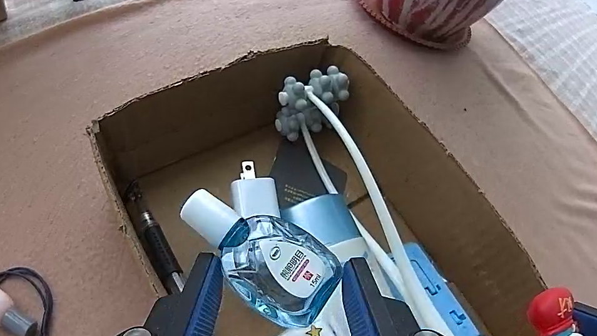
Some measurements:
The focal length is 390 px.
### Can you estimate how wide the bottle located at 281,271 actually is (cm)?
approximately 2.6 centimetres

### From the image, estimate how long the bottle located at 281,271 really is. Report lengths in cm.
approximately 5.5 centimetres

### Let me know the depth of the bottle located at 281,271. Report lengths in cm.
approximately 11.3 centimetres

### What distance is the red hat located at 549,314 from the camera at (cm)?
approximately 10.8 centimetres

